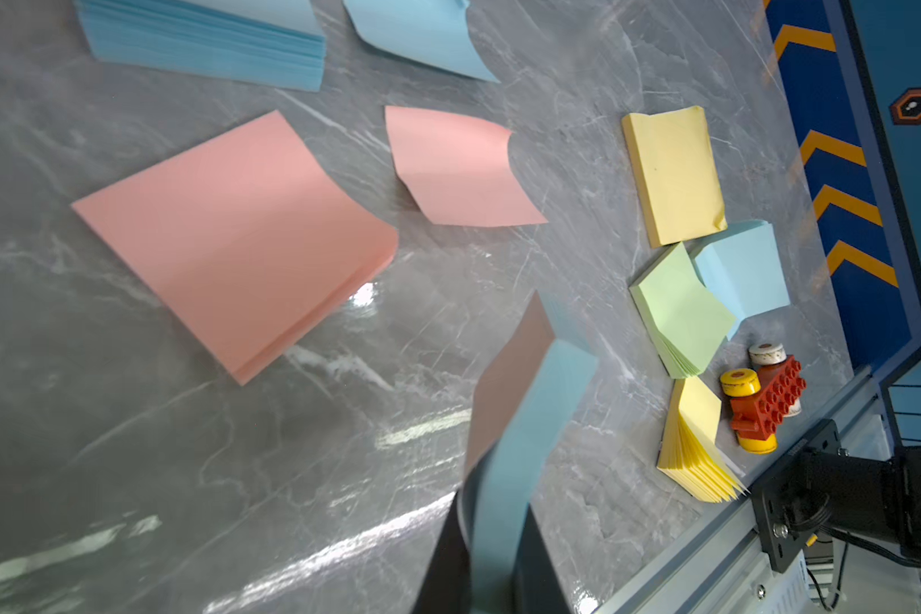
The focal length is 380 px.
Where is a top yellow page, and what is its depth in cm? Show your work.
Position in the image: (668, 144)
Edges: (662, 113), (691, 238)
Size in pixels = √((691 − 662)² + (238 − 113)²) = 128 px
Physical size ≈ 10.3 cm
Depth = focal length × physical size ÷ size in pixels = 380 × 10.3 ÷ 128 = 30.6 cm
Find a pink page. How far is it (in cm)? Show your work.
Position in the image: (236, 229)
Edges: (162, 299), (313, 156)
Size in pixels = √((313 − 162)² + (299 − 156)²) = 208 px
Physical size ≈ 7.7 cm
Depth = focal length × physical size ÷ size in pixels = 380 × 7.7 ÷ 208 = 14.1 cm
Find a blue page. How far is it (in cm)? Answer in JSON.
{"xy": [407, 11], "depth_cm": 21.2}
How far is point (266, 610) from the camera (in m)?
0.141
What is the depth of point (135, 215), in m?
0.132
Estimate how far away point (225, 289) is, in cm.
13.7
